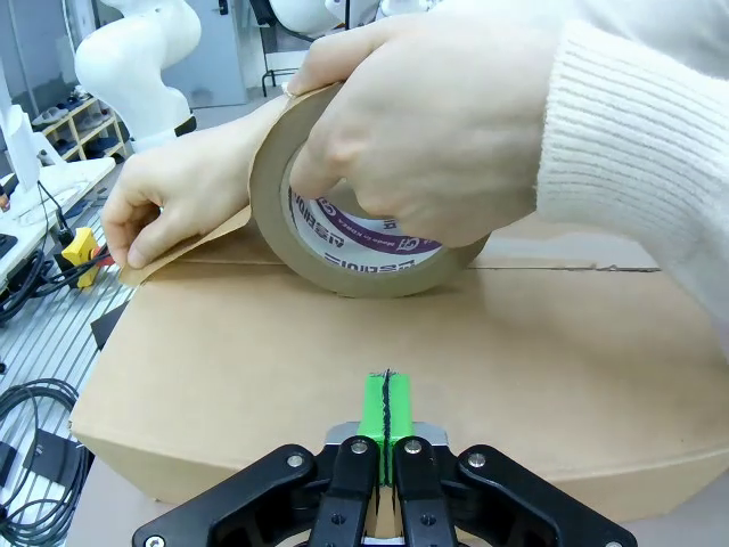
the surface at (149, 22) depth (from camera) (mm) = 450
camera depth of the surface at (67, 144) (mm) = 2393
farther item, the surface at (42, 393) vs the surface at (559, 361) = surface at (42, 393)
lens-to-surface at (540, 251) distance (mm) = 240
